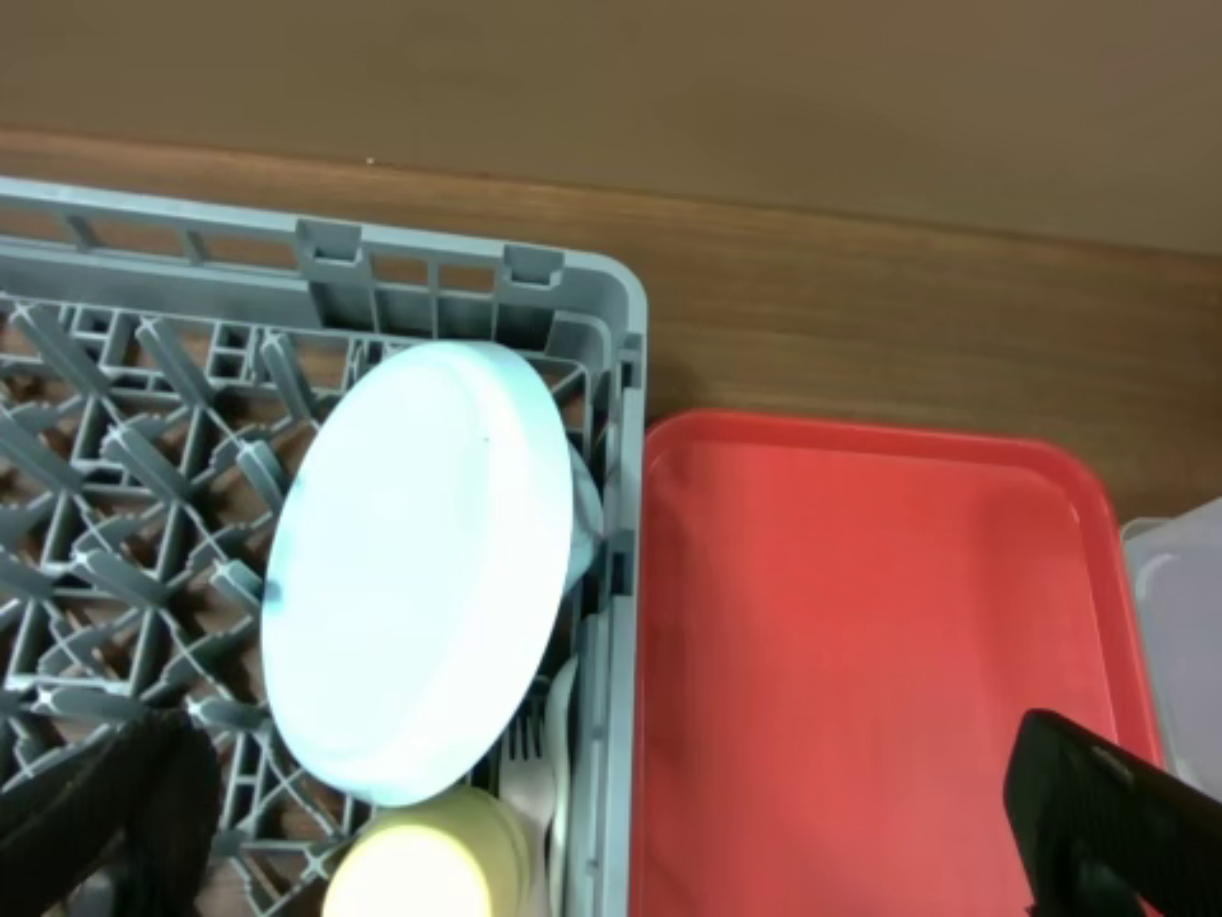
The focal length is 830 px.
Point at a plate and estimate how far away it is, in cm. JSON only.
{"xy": [421, 574], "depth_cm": 29.7}
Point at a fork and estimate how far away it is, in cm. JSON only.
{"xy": [535, 767], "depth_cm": 37.2}
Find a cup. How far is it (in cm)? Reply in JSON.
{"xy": [431, 862], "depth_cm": 28.1}
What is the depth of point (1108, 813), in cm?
7.6
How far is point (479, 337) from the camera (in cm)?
46.1
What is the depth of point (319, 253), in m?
0.408
